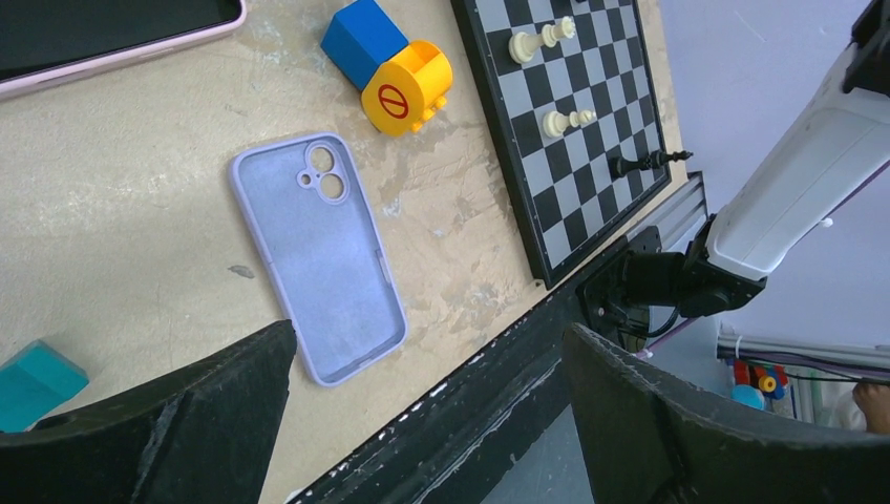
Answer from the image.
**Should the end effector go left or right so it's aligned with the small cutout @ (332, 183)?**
My answer: left.

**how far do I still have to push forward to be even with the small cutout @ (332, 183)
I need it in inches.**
6 in ahead.

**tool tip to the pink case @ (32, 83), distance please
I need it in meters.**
Approximately 0.20 m.

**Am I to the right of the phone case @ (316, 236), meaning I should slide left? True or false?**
True.

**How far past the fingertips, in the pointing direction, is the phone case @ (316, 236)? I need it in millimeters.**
Approx. 117 mm.

